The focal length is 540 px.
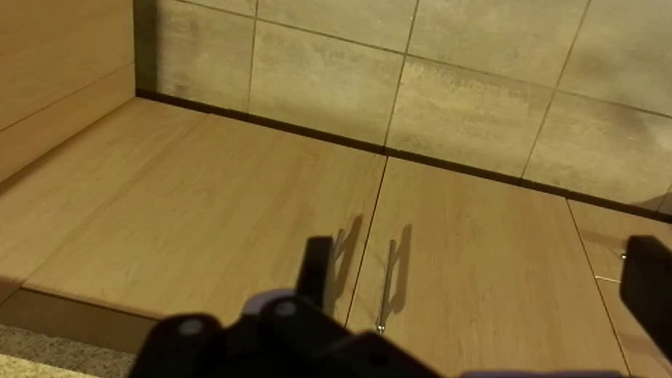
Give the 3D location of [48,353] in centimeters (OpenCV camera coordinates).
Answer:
(-30.3, 17.5, 59.3)

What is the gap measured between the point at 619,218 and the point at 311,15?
2.671 ft

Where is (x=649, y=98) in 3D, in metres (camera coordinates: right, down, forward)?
(0.692, -0.201, 1.130)

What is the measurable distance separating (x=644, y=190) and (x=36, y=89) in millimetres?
1282

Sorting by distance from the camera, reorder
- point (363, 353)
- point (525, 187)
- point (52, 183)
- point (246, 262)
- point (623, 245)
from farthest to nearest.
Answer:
1. point (525, 187)
2. point (623, 245)
3. point (52, 183)
4. point (246, 262)
5. point (363, 353)

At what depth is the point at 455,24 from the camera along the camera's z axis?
1.14 meters

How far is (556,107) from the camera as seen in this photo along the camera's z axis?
118.2 centimetres

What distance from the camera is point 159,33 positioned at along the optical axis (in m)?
1.29

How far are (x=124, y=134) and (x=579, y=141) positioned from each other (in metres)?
0.99

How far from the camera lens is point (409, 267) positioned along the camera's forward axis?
2.841ft

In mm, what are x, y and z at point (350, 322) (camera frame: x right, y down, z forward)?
(21, 185, 740)

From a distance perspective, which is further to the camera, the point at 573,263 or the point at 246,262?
the point at 573,263

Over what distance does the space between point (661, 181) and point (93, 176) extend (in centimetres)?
121.2

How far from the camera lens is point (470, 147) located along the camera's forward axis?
1264 millimetres

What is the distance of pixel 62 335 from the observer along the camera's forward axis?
658mm

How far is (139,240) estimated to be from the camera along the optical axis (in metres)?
0.83

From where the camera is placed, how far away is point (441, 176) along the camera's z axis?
3.798ft

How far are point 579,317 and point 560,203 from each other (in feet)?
1.25

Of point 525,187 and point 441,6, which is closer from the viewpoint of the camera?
point 441,6

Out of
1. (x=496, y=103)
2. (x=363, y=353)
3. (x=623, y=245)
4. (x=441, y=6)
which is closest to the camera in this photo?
(x=363, y=353)

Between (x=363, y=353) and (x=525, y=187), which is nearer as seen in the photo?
(x=363, y=353)

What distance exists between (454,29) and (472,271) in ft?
1.82

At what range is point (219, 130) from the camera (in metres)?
1.17
